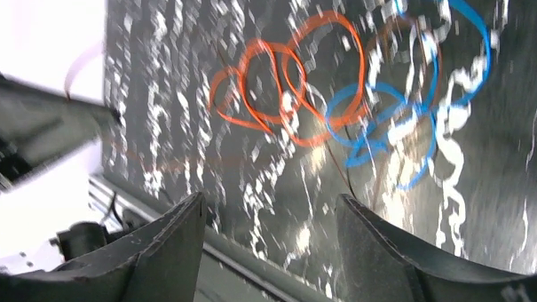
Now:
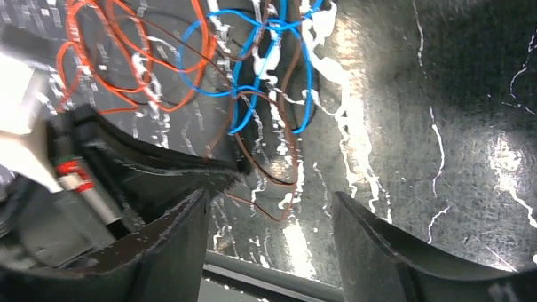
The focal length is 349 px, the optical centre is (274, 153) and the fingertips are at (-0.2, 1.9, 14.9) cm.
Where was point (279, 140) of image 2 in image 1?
[387, 190]
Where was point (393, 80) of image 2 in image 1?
[501, 174]
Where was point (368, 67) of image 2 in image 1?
[483, 159]
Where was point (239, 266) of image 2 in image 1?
[294, 289]
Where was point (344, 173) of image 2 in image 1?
[435, 230]
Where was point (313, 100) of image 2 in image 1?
[428, 169]
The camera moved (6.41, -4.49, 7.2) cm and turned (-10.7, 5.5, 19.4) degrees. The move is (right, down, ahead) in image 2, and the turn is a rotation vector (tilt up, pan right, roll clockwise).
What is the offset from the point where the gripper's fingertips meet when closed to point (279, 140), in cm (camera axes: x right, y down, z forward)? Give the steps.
Same point in image 1: (387, 190)
Lens distortion: small
Without the rotation = (387, 190) rotated by (10.7, -5.5, -19.4) degrees = (347, 92)
Disparity in x = 347 − 279 = 68 px
Pixels from centre = 347 − 274 = 73 px
Depth = (focal length × move right − pixels from centre × move ahead) ÷ disparity = (349 × 6.41 − 73 × 7.2) ÷ 68 = (2237.09 − 525.6) ÷ 68 = 1711.49 ÷ 68 = 25.2 cm
Right of the camera = (x − centre x) × depth ÷ focal length = (279 − 274) × 25.2 ÷ 349 = 0.4 cm
Down from the camera = (y − centre y) × depth ÷ focal length = (140 − 153) × 25.2 ÷ 349 = -0.9 cm
Offset = (right, down, depth) − fingertips = (0.4, -0.9, 25.2) − (-0.2, 1.9, 14.9) = (0.6, -2.8, 10.3) cm
Would the fingertips close on that exact spot? no
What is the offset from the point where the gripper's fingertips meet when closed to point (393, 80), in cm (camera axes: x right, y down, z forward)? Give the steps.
Same point in image 1: (501, 174)
Lens distortion: small
Without the rotation = (501, 174) rotated by (10.7, -5.5, -19.4) degrees = (445, 41)
Disparity in x = 445 − 393 = 52 px
Pixels from centre = 445 − 274 = 171 px
Depth = (focal length × move right − pixels from centre × move ahead) ÷ disparity = (349 × 6.41 − 171 × 7.2) ÷ 52 = (2237.09 − 1231.2) ÷ 52 = 1005.89 ÷ 52 = 19.3 cm
Right of the camera = (x − centre x) × depth ÷ focal length = (393 − 274) × 19.3 ÷ 349 = 6.6 cm
Down from the camera = (y − centre y) × depth ÷ focal length = (80 − 153) × 19.3 ÷ 349 = -4.0 cm
Offset = (right, down, depth) − fingertips = (6.6, -4.0, 19.3) − (-0.2, 1.9, 14.9) = (6.8, -5.9, 4.4) cm
Would the fingertips close on that exact spot? no
